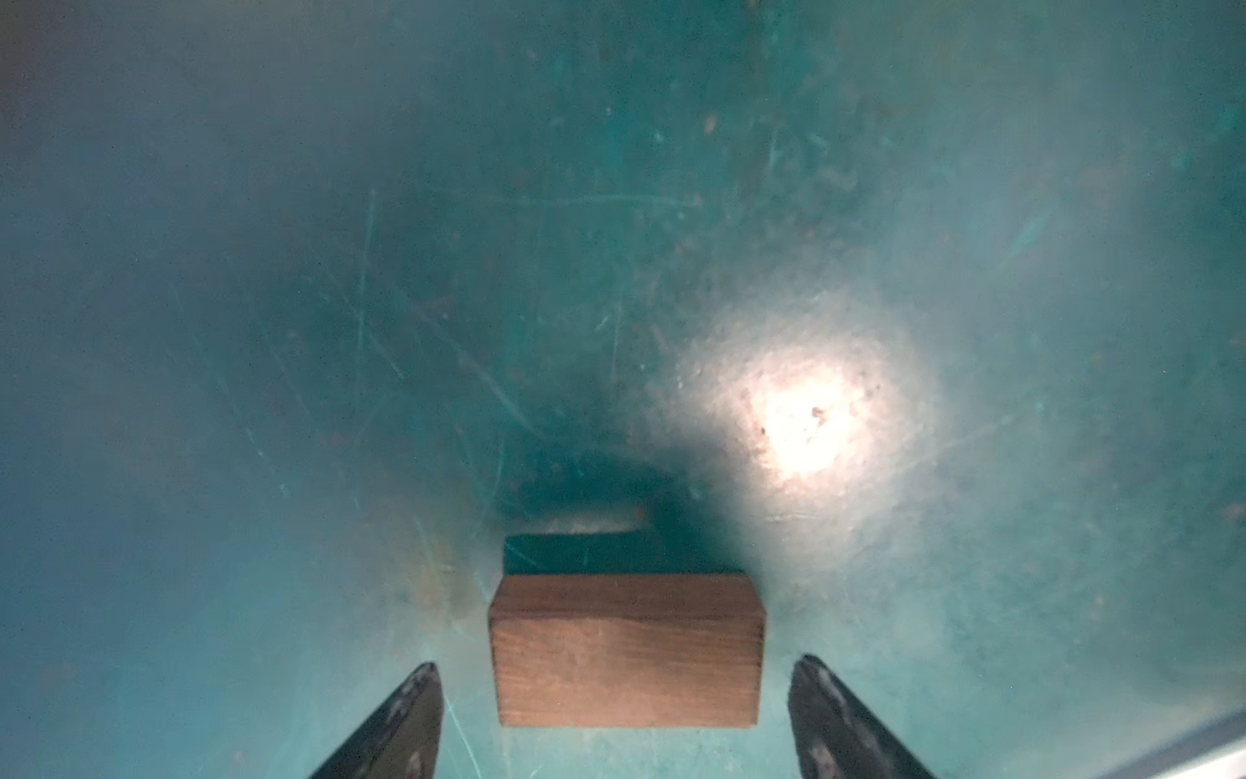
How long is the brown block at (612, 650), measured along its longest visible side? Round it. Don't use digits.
six centimetres
